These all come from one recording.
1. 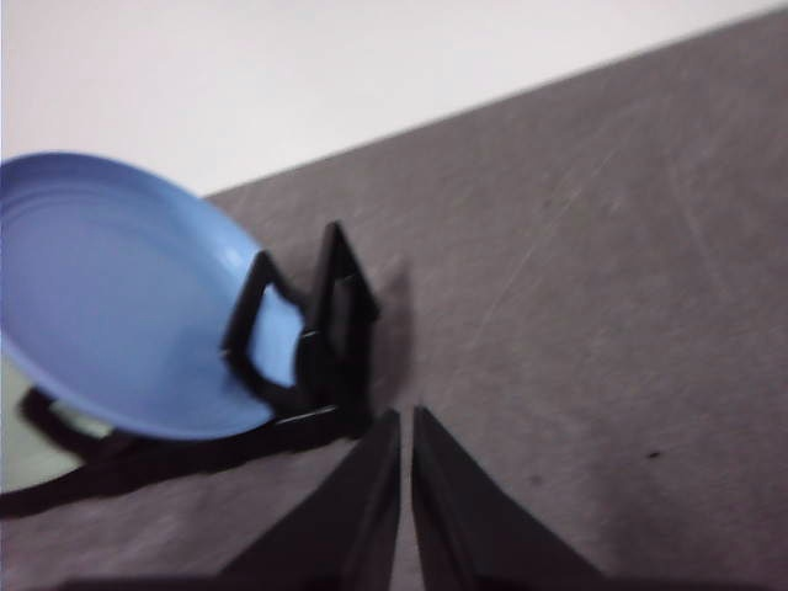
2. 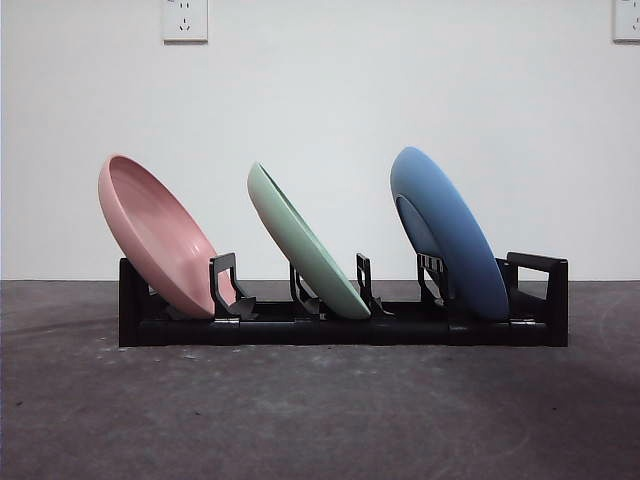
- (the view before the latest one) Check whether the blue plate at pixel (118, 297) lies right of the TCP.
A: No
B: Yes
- A
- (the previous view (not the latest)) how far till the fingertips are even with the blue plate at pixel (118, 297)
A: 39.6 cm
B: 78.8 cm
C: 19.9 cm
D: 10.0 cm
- C
